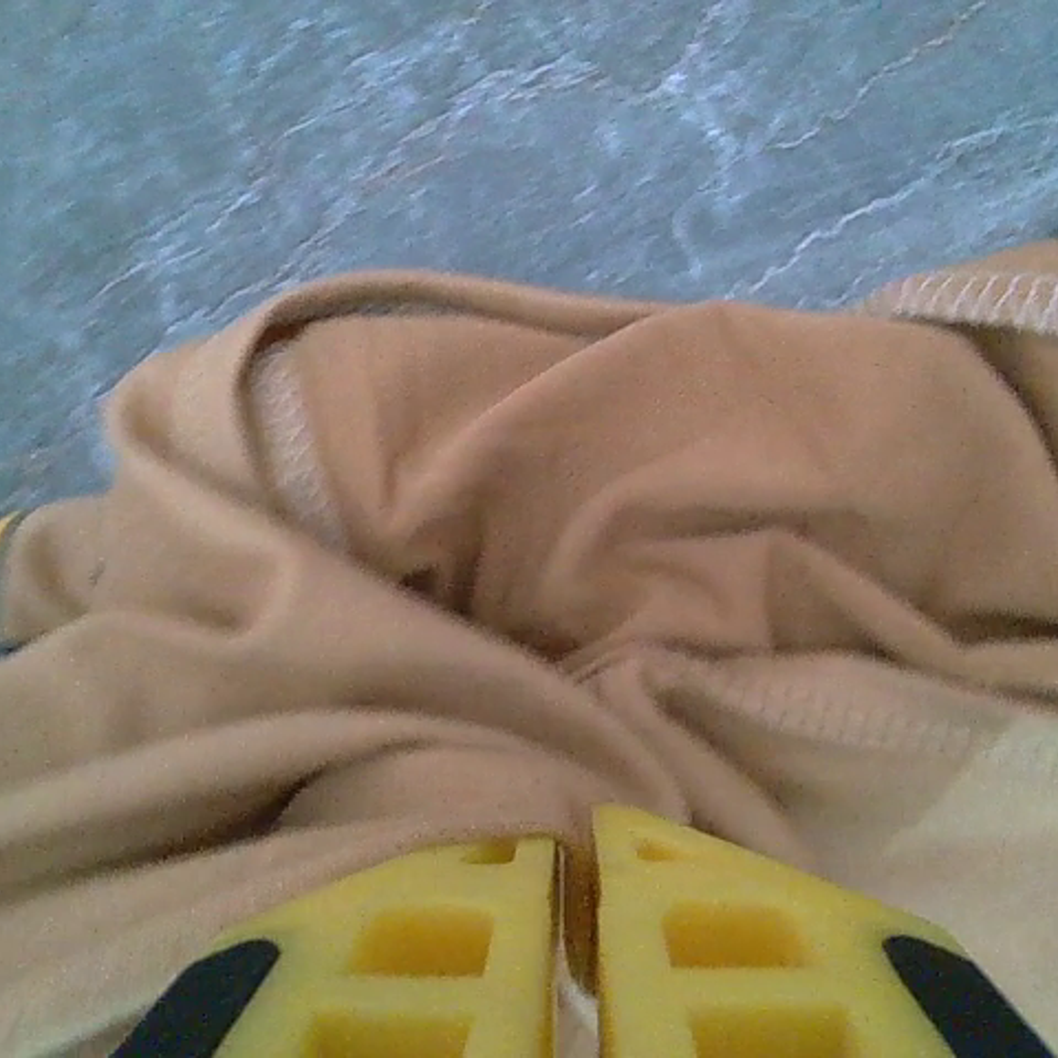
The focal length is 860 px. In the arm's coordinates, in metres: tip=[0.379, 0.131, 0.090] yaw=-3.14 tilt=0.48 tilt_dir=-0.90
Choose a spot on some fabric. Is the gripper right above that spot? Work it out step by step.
Fabric: at (880, 594)
Going straight down, the gripper lands at: (616, 789)
Gap right in the image ~ 0.032 m
Gap up in the image ~ 0.024 m
Image right, in the arm's axes = (cos(yaw), sin(yaw)) = (cos(-3.14), sin(-3.14)) = (-1.000, -0.002)
Image up, in the arm's axes = (-sin(yaw), cos(yaw)) = (0.002, -1.000)
Move = gap right * image right + gap up * image up = 0.032 * (-1.000, -0.002) + 0.024 * (0.002, -1.000) = (-0.032, -0.024) m
Target = tip + move = (0.379, 0.131) + (-0.032, -0.024) = (0.347, 0.107) m
Length of the move = sqrt((-0.032)**2 + (-0.024)**2) = 0.040 m
Lined up (within 0.02 m)? 0.040 >= 0.02, so no
